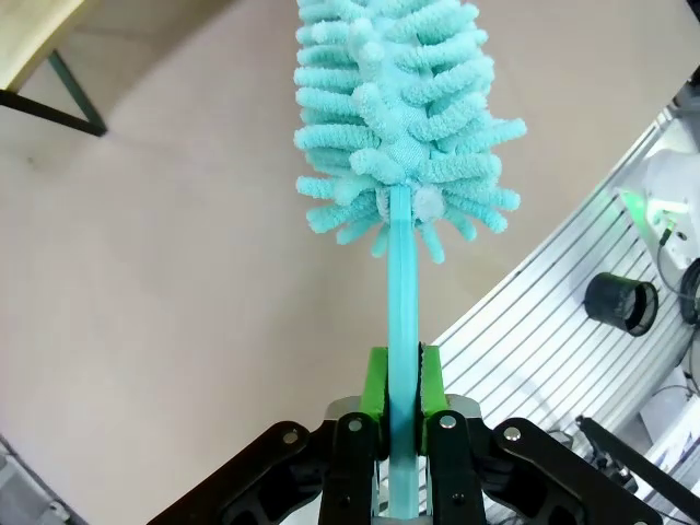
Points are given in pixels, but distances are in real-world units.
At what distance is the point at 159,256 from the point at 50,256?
0.434ft

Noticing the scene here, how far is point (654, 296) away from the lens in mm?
466

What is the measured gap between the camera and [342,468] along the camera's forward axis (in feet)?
0.29

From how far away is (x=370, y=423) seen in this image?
4.13 inches

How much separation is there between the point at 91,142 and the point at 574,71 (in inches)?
20.64

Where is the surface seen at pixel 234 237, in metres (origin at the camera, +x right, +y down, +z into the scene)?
(-0.107, -0.028, 0.352)

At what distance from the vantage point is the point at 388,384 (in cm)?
12.7

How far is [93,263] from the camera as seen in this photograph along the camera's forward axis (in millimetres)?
339

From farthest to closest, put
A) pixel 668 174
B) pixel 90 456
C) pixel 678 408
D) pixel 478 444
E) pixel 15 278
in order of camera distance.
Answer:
pixel 678 408, pixel 668 174, pixel 90 456, pixel 15 278, pixel 478 444

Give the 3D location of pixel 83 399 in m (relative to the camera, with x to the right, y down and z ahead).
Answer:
(-0.297, 0.146, 0.355)

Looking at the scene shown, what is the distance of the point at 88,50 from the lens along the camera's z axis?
1.003 feet

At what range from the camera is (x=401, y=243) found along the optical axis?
127 mm

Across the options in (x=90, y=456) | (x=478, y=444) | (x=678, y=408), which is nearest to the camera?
(x=478, y=444)

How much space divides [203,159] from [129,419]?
28.5cm

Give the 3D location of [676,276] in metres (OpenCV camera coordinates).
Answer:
(0.611, 0.015, 0.570)

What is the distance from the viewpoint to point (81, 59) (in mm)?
306

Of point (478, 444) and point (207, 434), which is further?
point (207, 434)

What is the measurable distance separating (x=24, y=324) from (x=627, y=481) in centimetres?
93.7

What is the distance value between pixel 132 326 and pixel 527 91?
471 mm

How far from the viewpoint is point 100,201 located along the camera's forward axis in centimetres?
33.2

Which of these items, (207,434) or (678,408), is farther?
(678,408)

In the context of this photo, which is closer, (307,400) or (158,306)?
(158,306)
